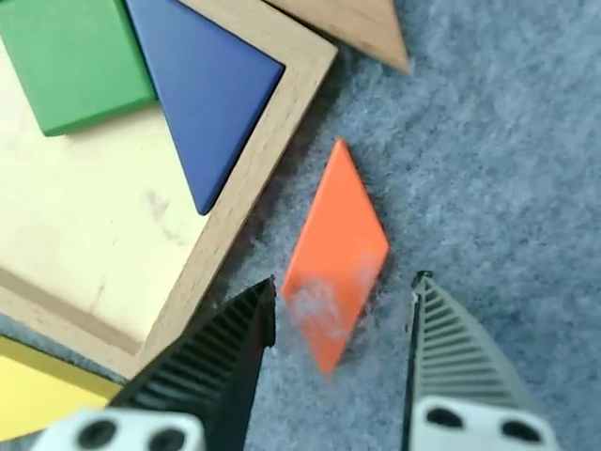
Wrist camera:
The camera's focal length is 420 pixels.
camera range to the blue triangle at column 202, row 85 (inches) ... 4.4
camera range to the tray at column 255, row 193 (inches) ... 4.6
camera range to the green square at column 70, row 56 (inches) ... 4.4
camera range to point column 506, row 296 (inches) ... 5.0
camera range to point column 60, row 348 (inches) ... 5.9
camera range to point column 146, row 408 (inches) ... 3.1
